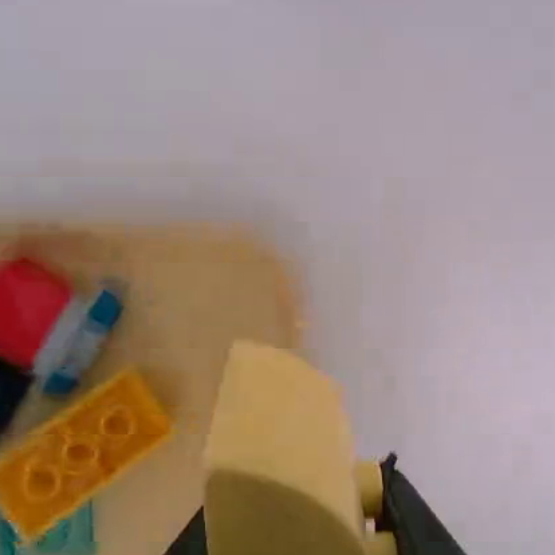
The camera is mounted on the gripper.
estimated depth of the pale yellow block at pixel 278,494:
2.5 inches
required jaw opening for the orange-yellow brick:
1.3 inches
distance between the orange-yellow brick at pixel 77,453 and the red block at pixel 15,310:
2.3 inches
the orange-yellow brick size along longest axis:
2.8 inches
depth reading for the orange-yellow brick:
7.7 inches
